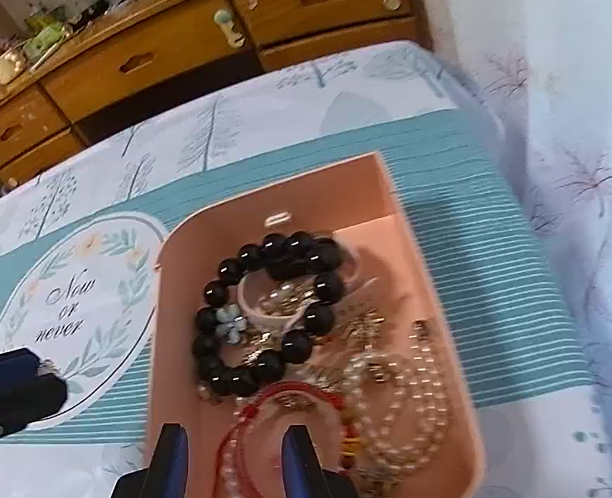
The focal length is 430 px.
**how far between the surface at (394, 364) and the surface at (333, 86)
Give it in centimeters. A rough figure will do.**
About 30 cm

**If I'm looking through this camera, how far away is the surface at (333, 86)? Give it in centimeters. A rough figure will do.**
About 40 cm

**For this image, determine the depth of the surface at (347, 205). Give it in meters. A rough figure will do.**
About 0.25 m

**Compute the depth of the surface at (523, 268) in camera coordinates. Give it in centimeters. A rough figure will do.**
About 21 cm

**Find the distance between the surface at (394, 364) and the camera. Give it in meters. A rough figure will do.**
About 0.19 m

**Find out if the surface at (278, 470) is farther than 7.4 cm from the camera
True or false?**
True

